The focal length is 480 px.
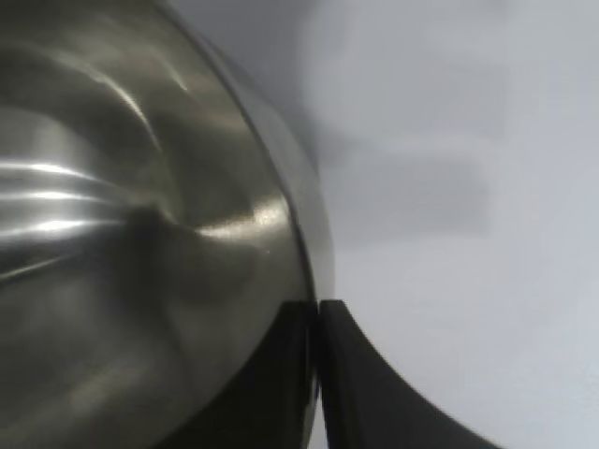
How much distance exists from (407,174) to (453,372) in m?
0.10

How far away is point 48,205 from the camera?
0.692ft

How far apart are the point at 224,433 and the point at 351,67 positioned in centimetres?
18.6

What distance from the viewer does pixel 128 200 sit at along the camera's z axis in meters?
0.22

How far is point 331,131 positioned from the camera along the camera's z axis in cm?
22.8

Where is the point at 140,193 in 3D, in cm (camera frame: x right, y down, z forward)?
(-7.2, -0.9, 21.6)

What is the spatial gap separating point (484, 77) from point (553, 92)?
0.091 feet

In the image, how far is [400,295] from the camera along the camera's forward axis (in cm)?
22.8

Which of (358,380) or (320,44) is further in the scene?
(320,44)

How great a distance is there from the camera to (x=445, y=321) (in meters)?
0.22

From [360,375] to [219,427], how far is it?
2.7 centimetres

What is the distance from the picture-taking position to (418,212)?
0.724 feet

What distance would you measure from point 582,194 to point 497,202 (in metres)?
0.03

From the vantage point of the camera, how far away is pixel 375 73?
0.715 ft

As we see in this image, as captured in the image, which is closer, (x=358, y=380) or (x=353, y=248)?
(x=358, y=380)

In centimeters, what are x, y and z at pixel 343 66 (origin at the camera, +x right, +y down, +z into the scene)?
(1.9, -6.8, 22.2)

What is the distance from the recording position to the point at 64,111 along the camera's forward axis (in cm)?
20.3

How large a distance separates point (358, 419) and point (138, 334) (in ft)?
0.51

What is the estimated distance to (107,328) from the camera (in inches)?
7.98

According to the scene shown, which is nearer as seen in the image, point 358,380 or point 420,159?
point 358,380

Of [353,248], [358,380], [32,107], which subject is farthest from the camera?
[353,248]

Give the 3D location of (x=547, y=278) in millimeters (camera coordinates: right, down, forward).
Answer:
(105, 28, 208)

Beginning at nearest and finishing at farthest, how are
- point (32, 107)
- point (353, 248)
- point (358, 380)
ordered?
1. point (358, 380)
2. point (32, 107)
3. point (353, 248)
